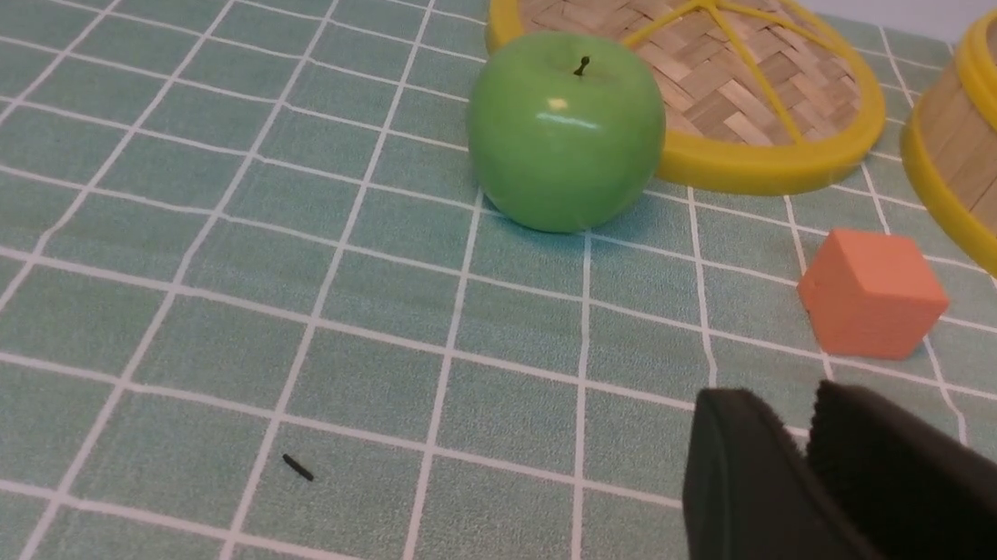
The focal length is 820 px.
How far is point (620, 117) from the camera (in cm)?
29.8
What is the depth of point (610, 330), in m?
0.307
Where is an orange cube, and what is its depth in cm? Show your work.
Pixel: (871, 294)
Edges: (865, 357), (881, 232)
Apparent span = sqrt((881 - 865)^2 + (357 - 232)^2) = 126 px
Actual span: about 4.9 cm
Distance = focal length * actual span / apparent span = 820 * 4.9 / 126 = 31.9 cm
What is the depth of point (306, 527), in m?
0.229
